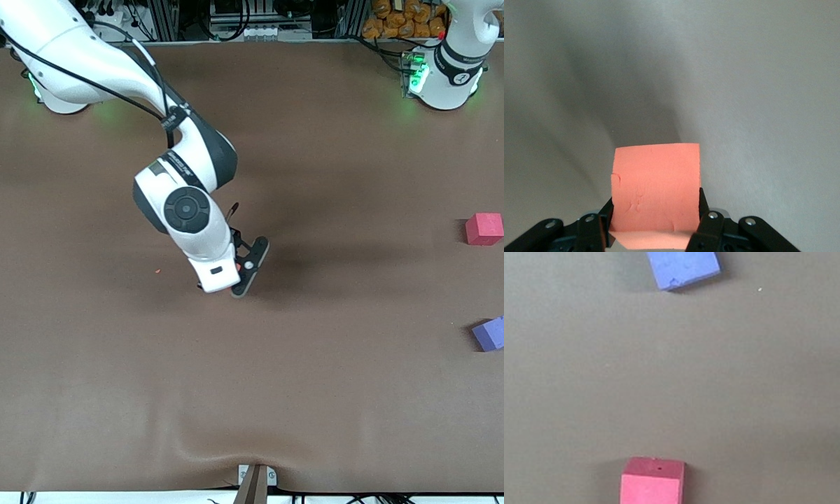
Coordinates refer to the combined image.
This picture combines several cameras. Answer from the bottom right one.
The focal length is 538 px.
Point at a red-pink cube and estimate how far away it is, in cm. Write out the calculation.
Pixel: (652, 497)
Opposite edges: (620, 492), (682, 497)
Size in pixels = sqrt((682 - 620)^2 + (497 - 492)^2) = 62 px
Actual size ≈ 6.3 cm
Distance from the camera = focal length * actual size / size in pixels = 538 * 6.3 / 62 = 54.7 cm
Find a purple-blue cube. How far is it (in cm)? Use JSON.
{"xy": [678, 252], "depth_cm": 50.6}
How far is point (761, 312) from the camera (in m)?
0.571
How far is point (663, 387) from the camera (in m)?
0.587
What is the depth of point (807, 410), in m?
0.588
